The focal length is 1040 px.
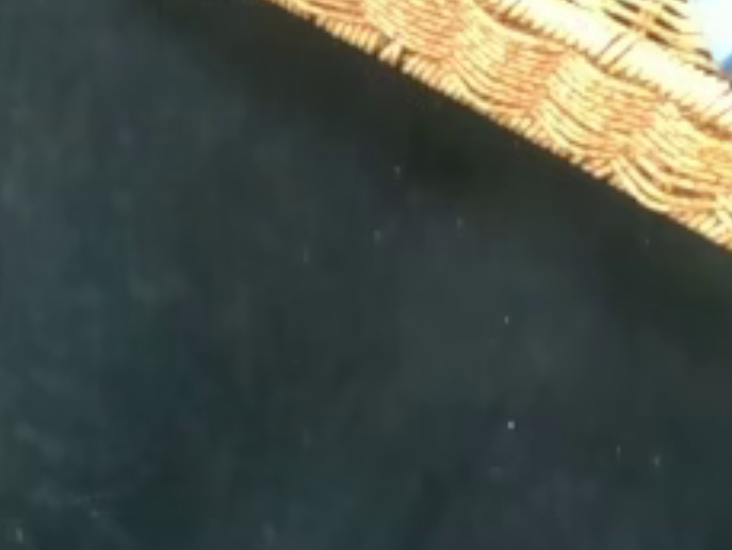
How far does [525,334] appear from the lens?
28.7 centimetres

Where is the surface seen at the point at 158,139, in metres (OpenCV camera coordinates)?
(-0.062, -0.040, 0.306)

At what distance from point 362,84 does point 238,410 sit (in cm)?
10.3

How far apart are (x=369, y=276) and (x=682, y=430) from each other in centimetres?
9.3

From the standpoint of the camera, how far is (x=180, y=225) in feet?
0.98

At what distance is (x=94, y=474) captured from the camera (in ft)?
0.91

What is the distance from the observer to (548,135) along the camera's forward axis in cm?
29.4

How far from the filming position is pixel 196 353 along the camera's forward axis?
287 mm

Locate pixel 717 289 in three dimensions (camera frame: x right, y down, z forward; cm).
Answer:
(9.5, 0.4, 29.0)

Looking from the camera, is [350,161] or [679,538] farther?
[350,161]

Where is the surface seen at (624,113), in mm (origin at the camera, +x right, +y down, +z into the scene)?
(63, -40, 261)

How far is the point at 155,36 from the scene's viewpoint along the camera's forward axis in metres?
0.32

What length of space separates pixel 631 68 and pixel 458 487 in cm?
11.5

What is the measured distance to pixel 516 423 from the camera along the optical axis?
0.920 ft

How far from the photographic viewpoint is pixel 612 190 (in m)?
0.30

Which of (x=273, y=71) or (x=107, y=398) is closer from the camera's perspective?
(x=107, y=398)

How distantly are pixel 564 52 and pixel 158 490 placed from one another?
0.503ft

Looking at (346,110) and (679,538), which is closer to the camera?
(679,538)

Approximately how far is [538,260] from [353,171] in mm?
58

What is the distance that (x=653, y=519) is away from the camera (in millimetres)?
273

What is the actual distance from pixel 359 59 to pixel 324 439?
0.11 metres
